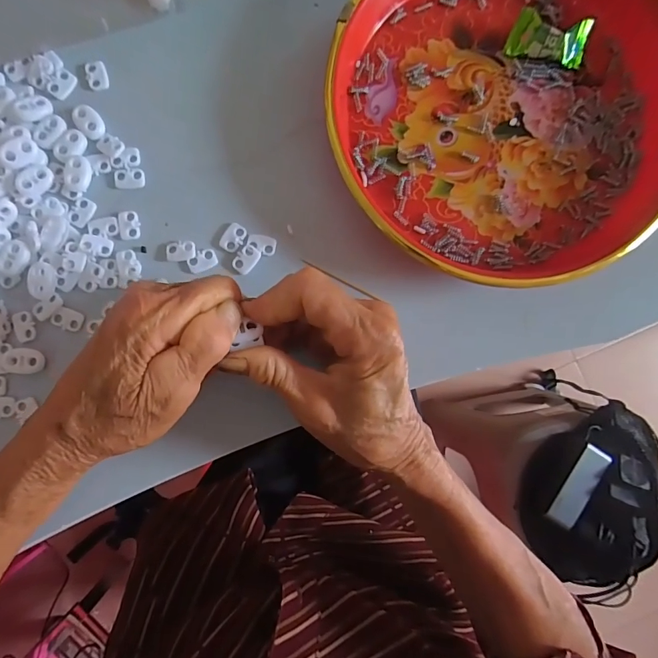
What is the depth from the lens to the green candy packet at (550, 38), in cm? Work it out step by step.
Opposite edges: (511, 29), (587, 44)
True size across the line of sight ~ 4.9 cm
Size in pixels = sqrt((587 - 511)**2 + (44 - 29)**2) = 77 px
Focal length ~ 420 px
Distance from the camera = focal length * true size / size in pixels = 420 * 4.9 / 77 = 26.7 cm
